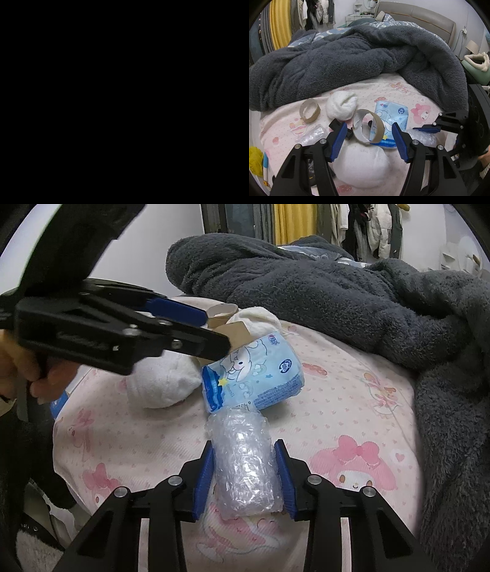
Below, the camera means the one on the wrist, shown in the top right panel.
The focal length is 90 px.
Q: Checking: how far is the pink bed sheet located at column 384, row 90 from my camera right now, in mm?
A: Its depth is about 241 millimetres.
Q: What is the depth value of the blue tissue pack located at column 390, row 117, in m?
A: It's about 0.147 metres away.
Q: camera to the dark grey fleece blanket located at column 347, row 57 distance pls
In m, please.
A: Approximately 0.210 metres.
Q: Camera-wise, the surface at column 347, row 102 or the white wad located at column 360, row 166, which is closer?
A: Pretty sure it's the white wad located at column 360, row 166.
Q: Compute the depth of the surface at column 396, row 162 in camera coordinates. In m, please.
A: Estimated at 0.125 metres.
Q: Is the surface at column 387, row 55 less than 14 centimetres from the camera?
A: no
